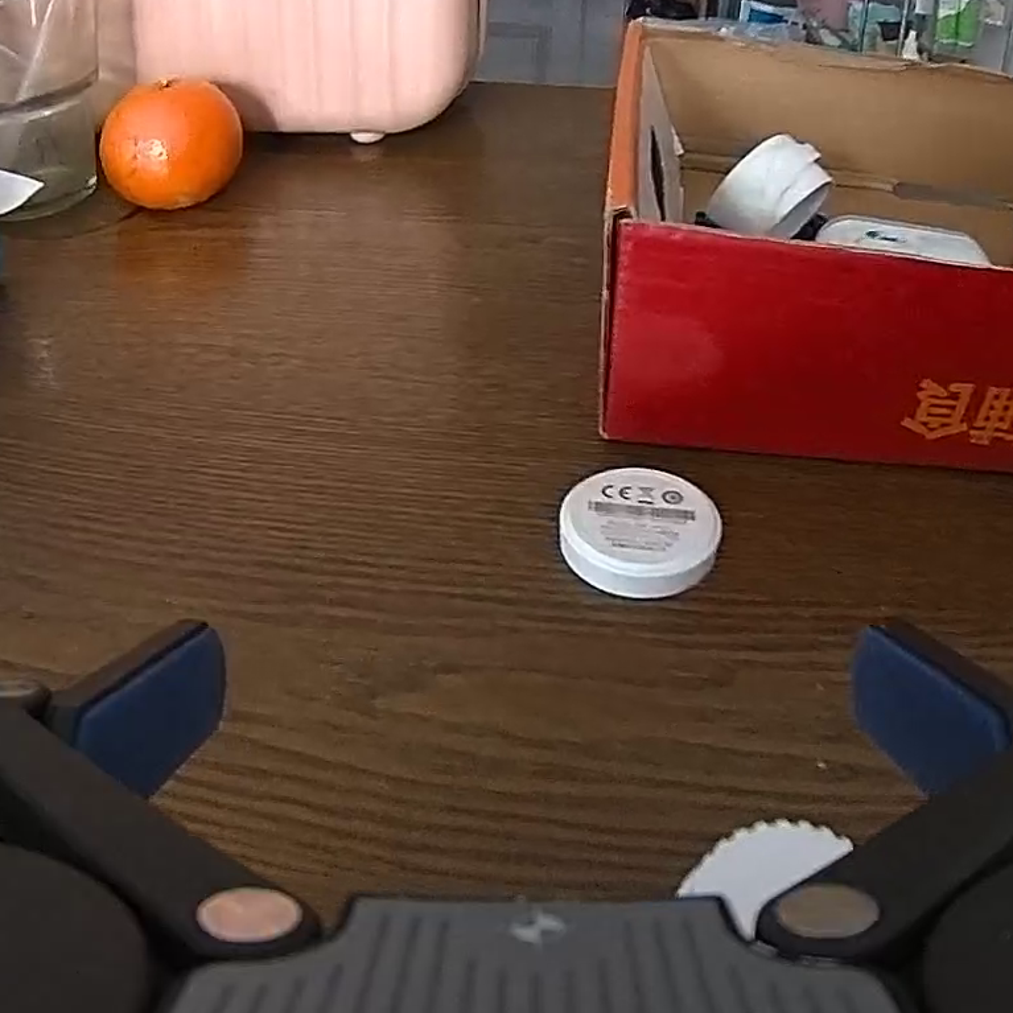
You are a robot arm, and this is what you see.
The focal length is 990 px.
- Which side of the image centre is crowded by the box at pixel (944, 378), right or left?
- right
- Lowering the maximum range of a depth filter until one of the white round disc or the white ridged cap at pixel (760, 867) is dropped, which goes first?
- the white round disc
